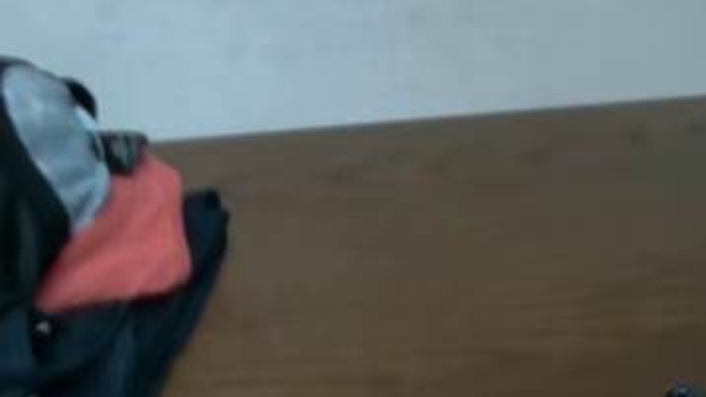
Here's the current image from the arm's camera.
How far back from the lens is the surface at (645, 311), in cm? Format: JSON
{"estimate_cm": 45.3}
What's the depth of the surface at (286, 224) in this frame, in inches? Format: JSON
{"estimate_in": 20.7}
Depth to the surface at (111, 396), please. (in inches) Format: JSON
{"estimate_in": 13.0}
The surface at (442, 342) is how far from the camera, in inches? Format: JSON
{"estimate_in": 16.5}
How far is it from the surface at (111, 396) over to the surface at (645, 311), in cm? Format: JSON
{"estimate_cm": 35.5}
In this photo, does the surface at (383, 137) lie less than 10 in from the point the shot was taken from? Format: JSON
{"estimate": false}
